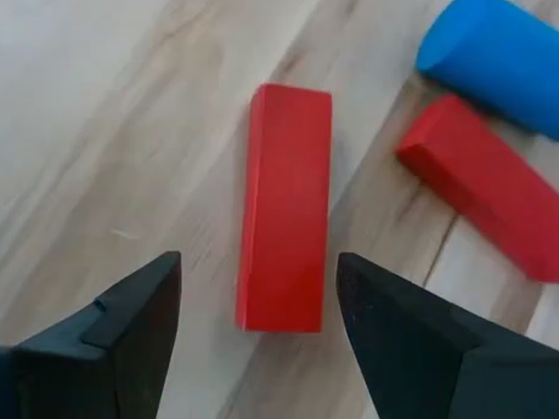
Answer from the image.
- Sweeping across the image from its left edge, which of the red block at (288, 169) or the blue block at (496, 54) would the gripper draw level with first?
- The red block
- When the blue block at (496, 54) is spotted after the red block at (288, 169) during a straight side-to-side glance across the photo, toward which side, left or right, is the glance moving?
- Right
